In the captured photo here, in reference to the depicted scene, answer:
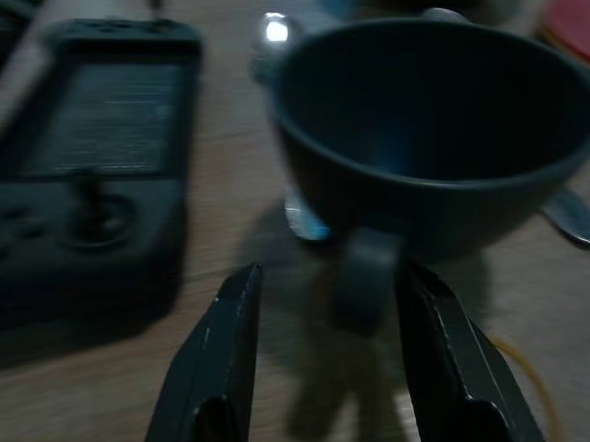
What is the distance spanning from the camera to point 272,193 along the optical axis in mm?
184

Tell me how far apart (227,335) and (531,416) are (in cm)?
5.3

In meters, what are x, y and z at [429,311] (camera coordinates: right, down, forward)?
(0.026, 0.018, 0.078)

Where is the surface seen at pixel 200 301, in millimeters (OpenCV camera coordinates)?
(-35, 30, 148)

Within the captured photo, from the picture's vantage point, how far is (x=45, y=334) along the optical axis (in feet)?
0.45

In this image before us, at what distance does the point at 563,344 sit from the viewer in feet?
0.45

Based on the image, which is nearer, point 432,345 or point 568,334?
point 432,345

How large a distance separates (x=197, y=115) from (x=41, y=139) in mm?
77

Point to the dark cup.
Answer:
[416, 138]

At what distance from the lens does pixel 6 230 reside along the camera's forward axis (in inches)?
5.13

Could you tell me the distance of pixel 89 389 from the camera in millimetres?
126

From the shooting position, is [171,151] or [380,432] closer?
[380,432]

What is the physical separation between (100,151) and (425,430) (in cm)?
17.3

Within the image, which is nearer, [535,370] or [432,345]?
[432,345]

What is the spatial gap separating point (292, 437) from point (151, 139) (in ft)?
0.47

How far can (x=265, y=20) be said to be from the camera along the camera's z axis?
255 millimetres

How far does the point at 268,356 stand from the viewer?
5.23 inches

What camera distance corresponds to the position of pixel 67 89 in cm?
21.7
